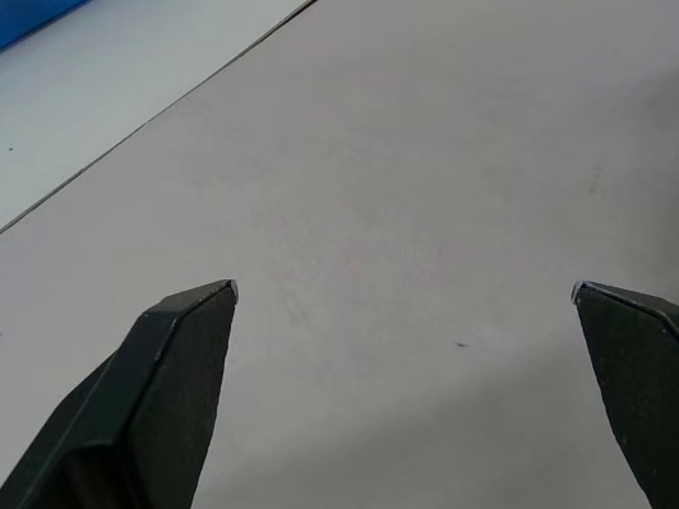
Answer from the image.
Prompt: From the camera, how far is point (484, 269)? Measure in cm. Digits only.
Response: 15.5

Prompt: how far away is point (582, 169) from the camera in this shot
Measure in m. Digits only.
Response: 0.171

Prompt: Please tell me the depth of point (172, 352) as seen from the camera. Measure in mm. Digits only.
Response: 69

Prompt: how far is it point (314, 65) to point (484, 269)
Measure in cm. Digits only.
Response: 12.8

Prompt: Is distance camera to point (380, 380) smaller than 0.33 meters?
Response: Yes.

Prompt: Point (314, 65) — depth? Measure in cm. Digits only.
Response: 22.8

